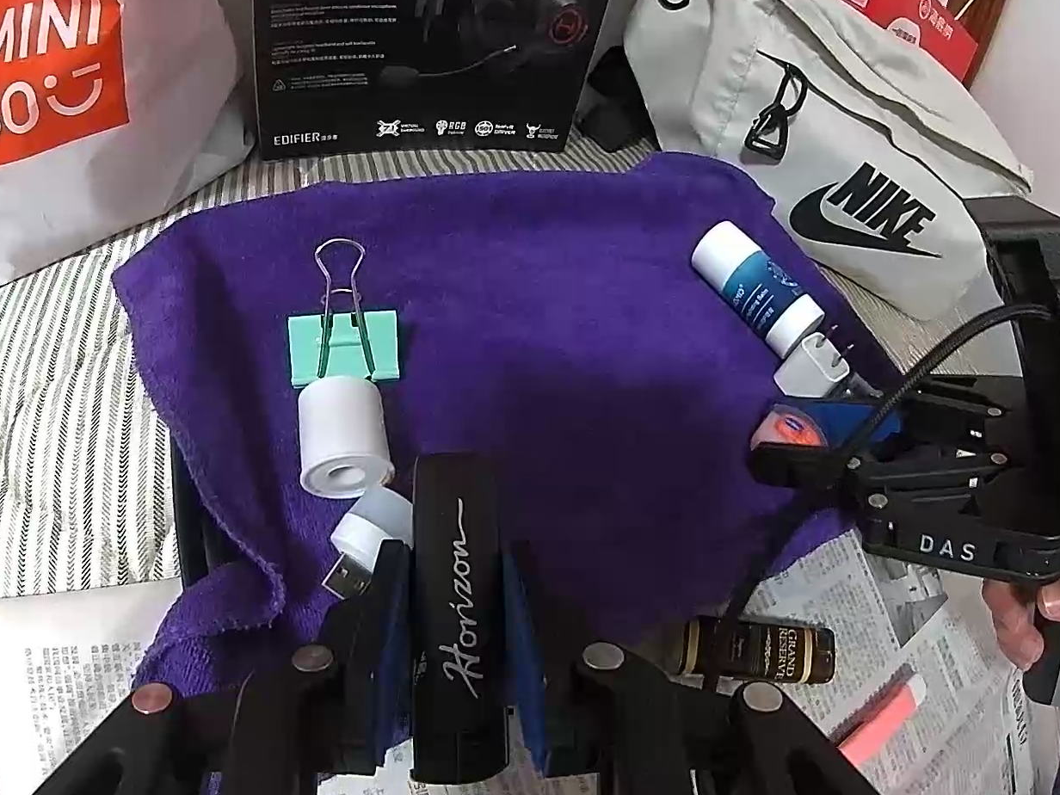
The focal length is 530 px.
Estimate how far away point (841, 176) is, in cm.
25.4
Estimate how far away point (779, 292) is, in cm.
22.6
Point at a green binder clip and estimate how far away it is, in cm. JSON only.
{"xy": [359, 342], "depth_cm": 19.5}
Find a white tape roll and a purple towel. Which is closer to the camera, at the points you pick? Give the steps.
White tape roll: at (344, 455), depth ≈ 15.5 cm
Purple towel: at (564, 347), depth ≈ 22.6 cm
Depths: 15.5 < 22.6
Answer: white tape roll
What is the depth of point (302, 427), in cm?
16.2
